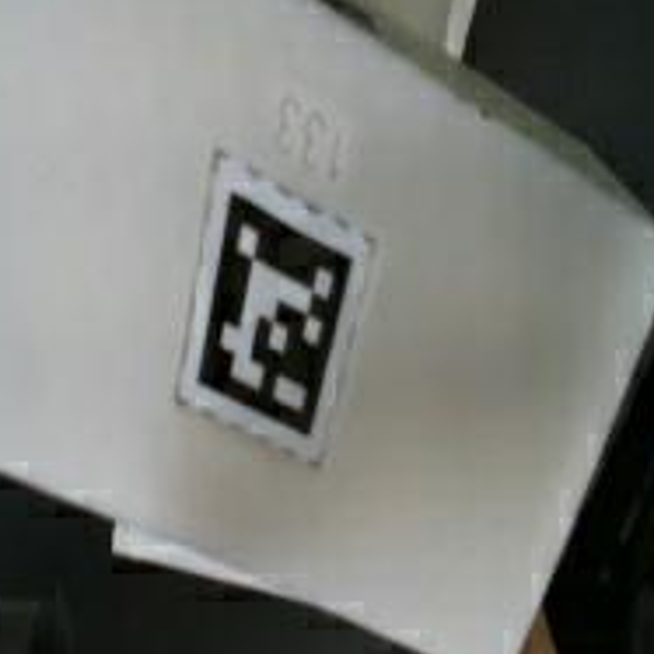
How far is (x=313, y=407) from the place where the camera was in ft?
0.31

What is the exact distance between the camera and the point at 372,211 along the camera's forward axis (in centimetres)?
8.5

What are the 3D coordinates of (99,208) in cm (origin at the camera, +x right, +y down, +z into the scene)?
(-3.3, -1.0, 8.1)

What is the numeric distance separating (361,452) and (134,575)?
0.25 meters

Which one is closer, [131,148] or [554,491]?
[131,148]

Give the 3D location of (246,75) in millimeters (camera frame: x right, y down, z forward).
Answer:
(-11, -20, 78)

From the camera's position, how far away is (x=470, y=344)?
9.3 centimetres

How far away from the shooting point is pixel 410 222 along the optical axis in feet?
0.28

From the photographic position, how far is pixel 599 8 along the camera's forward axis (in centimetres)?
24.7

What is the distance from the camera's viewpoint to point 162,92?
7.8 centimetres

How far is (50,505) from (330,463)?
0.806 ft

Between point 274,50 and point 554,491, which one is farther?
point 554,491

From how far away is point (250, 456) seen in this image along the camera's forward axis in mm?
95

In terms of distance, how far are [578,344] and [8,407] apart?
0.09 m

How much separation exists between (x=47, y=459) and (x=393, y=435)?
0.06 m

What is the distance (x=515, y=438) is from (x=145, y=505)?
0.07 m

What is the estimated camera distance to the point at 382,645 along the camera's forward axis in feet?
1.10

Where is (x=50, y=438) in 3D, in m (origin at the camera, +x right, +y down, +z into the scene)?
(-0.045, 0.010, 0.090)

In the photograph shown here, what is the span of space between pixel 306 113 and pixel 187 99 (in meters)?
0.02

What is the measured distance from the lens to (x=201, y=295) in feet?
0.28
